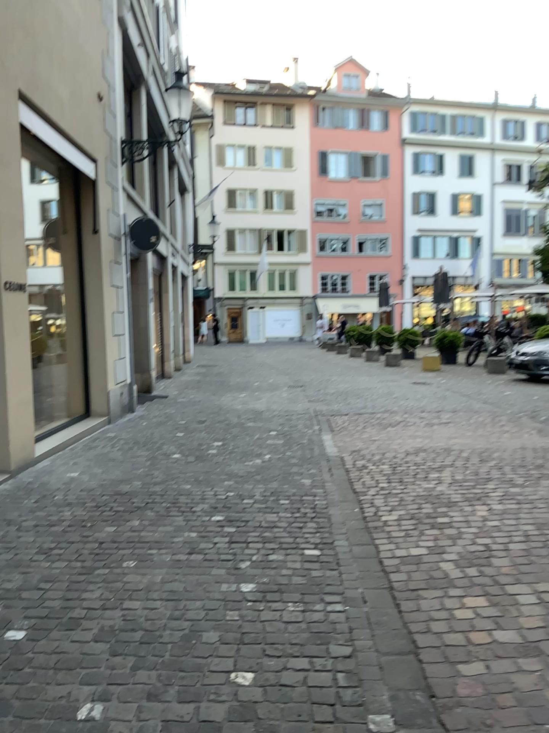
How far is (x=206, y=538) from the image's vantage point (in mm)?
3732

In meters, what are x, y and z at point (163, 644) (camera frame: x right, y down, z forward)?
(-0.45, 1.17, 2.50)

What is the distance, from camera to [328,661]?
93.9 inches

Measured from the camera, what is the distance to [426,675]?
2.27 meters

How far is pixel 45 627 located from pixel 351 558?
1.63 m

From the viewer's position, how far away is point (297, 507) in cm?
440

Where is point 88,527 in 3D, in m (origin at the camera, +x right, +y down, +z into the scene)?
(-1.19, 1.08, 3.91)

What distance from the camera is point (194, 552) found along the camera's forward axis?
138 inches

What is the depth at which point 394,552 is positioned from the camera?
346cm

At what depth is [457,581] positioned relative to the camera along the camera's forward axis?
9.94ft

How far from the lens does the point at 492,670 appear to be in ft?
7.48

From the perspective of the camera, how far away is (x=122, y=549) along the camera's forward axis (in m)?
3.52

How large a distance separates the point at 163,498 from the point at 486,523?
2.26 m

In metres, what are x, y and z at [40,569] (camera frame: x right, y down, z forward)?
(-1.25, 1.13, 3.25)

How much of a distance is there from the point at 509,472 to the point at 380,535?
1.59 metres
